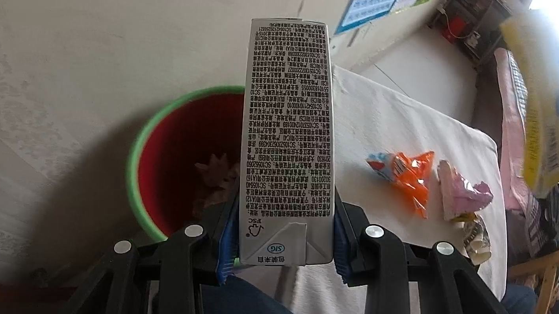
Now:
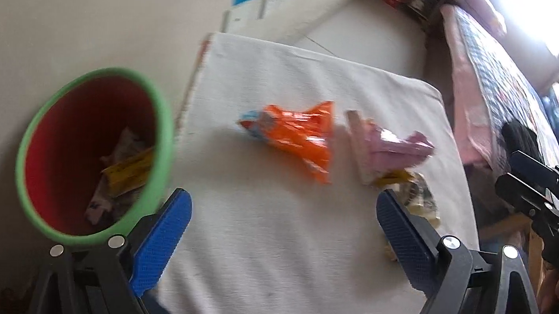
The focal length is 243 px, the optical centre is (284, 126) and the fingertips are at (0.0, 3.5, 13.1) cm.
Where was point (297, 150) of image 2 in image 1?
[411, 190]
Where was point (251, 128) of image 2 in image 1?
[382, 169]
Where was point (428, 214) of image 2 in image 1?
[483, 248]
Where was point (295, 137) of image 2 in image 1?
[413, 181]
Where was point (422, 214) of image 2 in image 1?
[480, 248]
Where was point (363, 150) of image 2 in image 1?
[449, 194]
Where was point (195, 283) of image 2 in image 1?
[326, 294]
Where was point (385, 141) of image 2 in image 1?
[466, 189]
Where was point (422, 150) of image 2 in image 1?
[487, 198]
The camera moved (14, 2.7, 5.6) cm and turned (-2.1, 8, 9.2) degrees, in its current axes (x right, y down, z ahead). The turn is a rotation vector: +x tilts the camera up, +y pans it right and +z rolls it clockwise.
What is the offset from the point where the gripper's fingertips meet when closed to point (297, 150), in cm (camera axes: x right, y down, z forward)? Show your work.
Match in image 1: (411, 190)
Lens distortion: too large to triangulate
Depth by eye ≈ 28.9 cm
Right of the camera = (x - centre x) × depth / focal length = (297 - 284) × 28.9 / 243 = 1.5 cm
Down from the camera = (y - centre y) × depth / focal length = (150 - 126) × 28.9 / 243 = 2.9 cm
From the fingertips = (right, down, depth) - fingertips = (1.5, 2.9, 28.9) - (0.0, 3.5, 13.1) = (1.5, -0.6, 15.8) cm
Is that point where the fingertips would close? no
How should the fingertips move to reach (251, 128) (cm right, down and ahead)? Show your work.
Match in image 1: (382, 169)
Lens distortion: too large to triangulate
Depth by eye ≈ 28.8 cm
Right of the camera = (x - centre x) × depth / focal length = (251 - 284) × 28.8 / 243 = -3.9 cm
Down from the camera = (y - centre y) × depth / focal length = (128 - 126) × 28.8 / 243 = 0.2 cm
From the fingertips = (right, down, depth) - fingertips = (-3.9, 0.2, 28.8) - (0.0, 3.5, 13.1) = (-3.9, -3.3, 15.7) cm
Is that point where the fingertips would close? no
